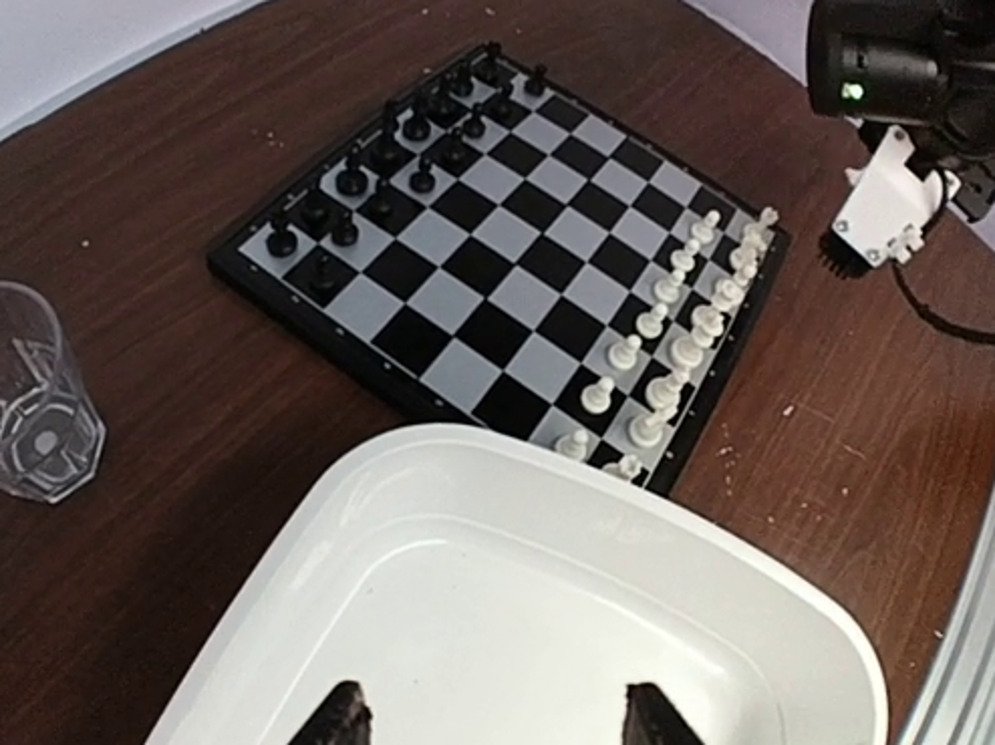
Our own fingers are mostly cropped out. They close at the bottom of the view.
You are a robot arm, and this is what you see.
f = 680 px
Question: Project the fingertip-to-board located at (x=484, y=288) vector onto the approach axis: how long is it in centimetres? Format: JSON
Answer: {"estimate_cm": 29.9}

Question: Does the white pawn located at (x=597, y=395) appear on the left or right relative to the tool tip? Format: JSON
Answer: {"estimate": "right"}

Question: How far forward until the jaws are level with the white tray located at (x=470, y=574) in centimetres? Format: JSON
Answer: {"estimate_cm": 18.1}

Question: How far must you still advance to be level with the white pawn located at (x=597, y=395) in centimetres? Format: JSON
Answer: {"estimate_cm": 24.6}

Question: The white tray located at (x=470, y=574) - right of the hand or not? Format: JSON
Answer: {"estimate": false}

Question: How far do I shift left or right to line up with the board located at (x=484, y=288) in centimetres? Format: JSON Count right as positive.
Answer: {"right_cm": -0.8}

